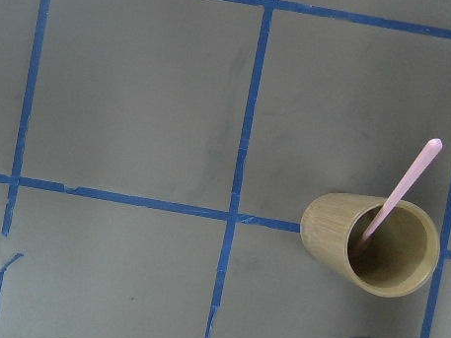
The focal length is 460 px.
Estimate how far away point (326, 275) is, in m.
0.509
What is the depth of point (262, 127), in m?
0.502
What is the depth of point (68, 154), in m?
0.506
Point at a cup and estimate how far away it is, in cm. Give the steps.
Position in the image: (399, 258)
Endpoints: (301, 234), (438, 256)
Size in the image = √((438 - 301)² + (256 - 234)²) = 139 px
Real size ≈ 13.8 cm
Distance from the camera = focal length · real size / size in the image = 460 · 13.8 / 139 = 45.7 cm
